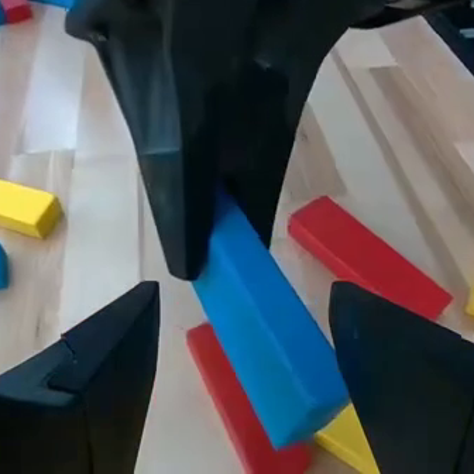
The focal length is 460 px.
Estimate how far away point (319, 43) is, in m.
0.12
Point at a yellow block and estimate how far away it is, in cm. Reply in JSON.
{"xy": [21, 208], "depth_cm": 27.0}
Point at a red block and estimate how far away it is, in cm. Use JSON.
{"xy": [332, 234], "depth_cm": 25.2}
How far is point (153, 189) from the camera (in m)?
0.12
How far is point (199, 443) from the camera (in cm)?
19.9
